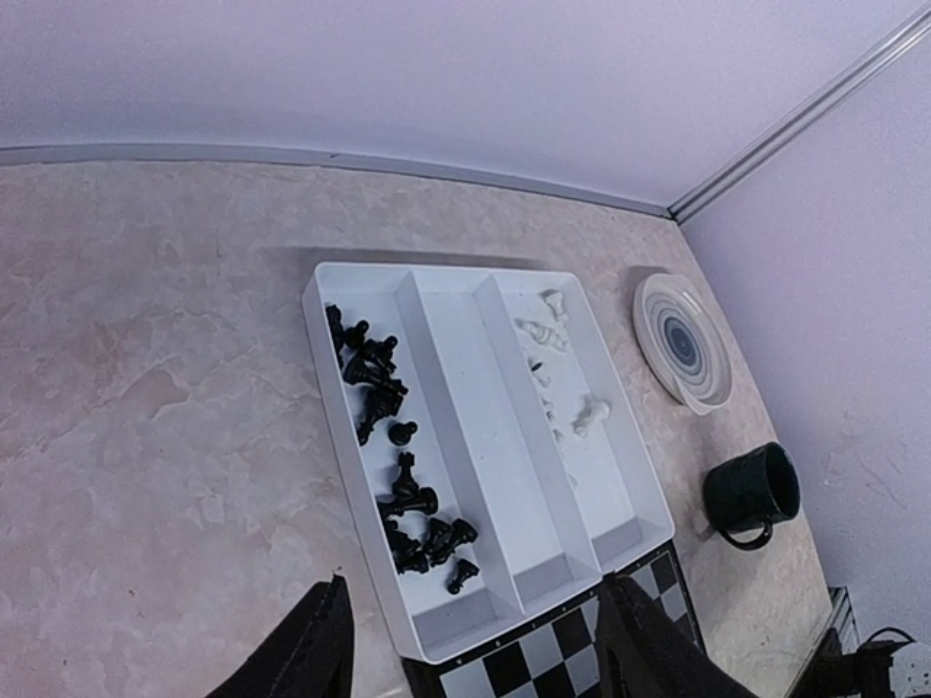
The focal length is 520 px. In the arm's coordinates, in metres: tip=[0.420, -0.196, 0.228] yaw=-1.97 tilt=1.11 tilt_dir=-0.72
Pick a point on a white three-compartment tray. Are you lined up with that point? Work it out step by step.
White three-compartment tray: pixel (488, 422)
Going straight down, the gripper lands at: (268, 615)
Error right in the image ≈ 0.152 m
Error up in the image ≈ 0.156 m
Image right, in the arm's axes = (cos(yaw), sin(yaw)) = (cos(-1.97), sin(-1.97)) = (-0.389, -0.921)
Image up, in the arm's axes = (-sin(yaw), cos(yaw)) = (0.921, -0.389)
Move = error right × image right + error up × image up = 0.152 × (-0.389, -0.921) + 0.156 × (0.921, -0.389) = (0.085, -0.201) m
Goal = tip + move = (0.420, -0.196) + (0.085, -0.201) = (0.505, -0.397) m
Distance to move = √(0.085² + (-0.201)²) = 0.218 m
Lined up (within 0.02 m)? 0.218 ≥ 0.02, so no
